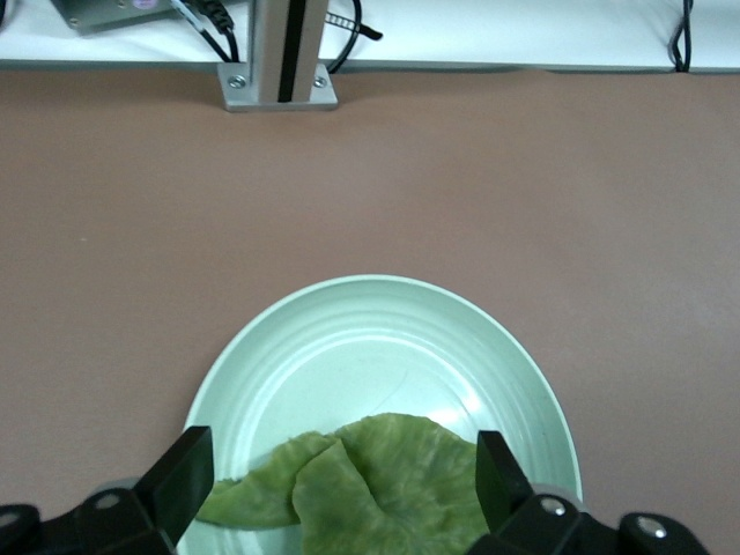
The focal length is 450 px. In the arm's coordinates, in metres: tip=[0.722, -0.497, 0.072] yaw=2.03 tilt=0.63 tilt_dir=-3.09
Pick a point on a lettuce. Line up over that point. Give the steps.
Lettuce: pixel (370, 486)
Where the gripper would land: (322, 465)
Gap right in the image ~ 0.024 m
Gap up in the image ~ -0.008 m
Image right, in the arm's axes = (cos(yaw), sin(yaw)) = (cos(2.03), sin(2.03)) = (-0.443, 0.896)
Image up, in the arm's axes = (-sin(yaw), cos(yaw)) = (-0.896, -0.443)
Move = gap right * image right + gap up * image up = 0.024 * (-0.443, 0.896) + (-0.008) * (-0.896, -0.443) = (-0.003, 0.025) m
Target = tip + move = (0.722, -0.497) + (-0.003, 0.025) = (0.719, -0.472) m
Length of the move = sqrt((-0.003)**2 + 0.025**2) = 0.025 m
Lined up before moving (within 0.02 m)? 0.025 >= 0.02, so no
